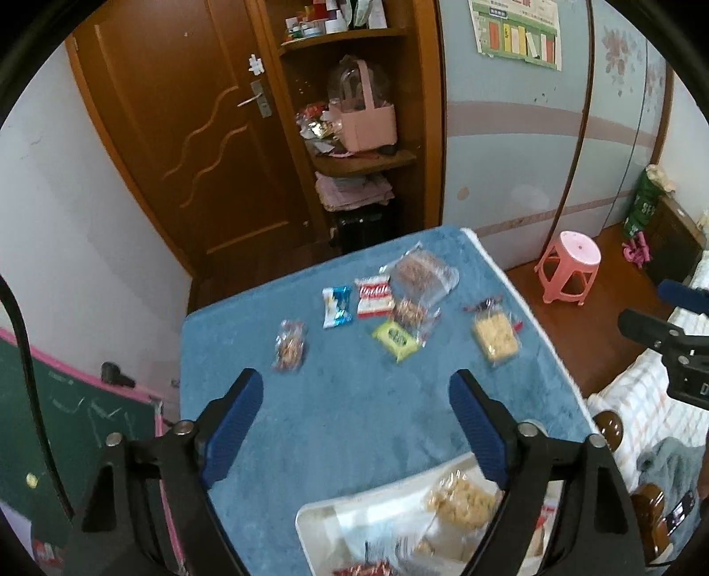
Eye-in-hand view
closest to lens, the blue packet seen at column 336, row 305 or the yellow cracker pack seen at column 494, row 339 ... yellow cracker pack
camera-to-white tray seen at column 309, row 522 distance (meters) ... 0.255
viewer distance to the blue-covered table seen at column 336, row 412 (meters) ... 0.393
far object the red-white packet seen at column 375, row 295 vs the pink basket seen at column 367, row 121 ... pink basket
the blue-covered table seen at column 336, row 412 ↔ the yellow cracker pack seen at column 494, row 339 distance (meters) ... 0.273
